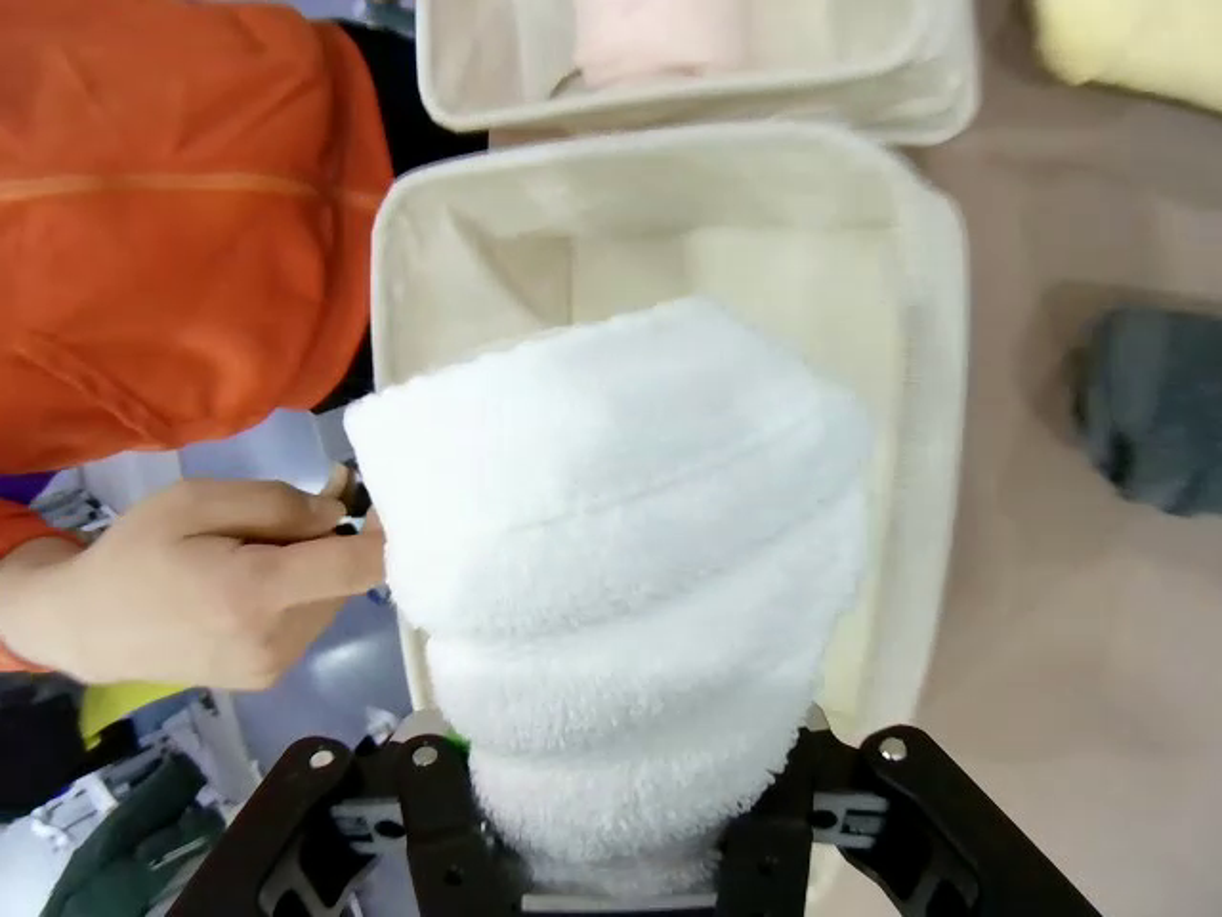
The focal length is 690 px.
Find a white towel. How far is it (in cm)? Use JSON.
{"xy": [613, 574], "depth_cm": 8.1}
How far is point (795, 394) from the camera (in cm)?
9.1
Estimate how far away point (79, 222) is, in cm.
30.0
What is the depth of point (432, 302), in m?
0.301
